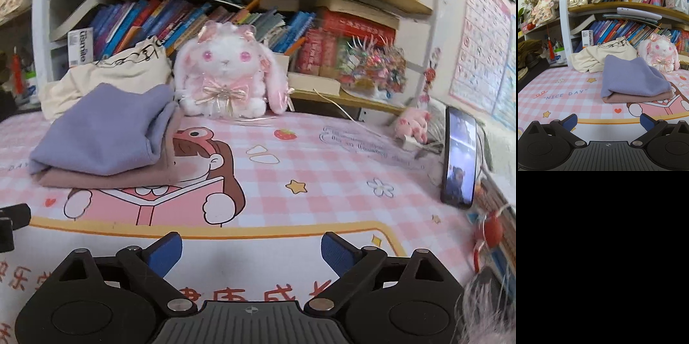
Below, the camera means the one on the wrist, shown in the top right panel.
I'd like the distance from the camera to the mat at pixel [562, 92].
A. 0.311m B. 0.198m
A. 0.311m
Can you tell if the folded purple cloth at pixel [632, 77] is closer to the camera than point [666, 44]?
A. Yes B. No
A. Yes
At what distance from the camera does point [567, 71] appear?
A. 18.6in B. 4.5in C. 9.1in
A. 18.6in
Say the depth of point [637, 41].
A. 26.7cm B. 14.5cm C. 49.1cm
C. 49.1cm
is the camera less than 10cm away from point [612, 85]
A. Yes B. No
B. No
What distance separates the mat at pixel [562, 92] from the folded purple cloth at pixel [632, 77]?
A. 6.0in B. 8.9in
B. 8.9in
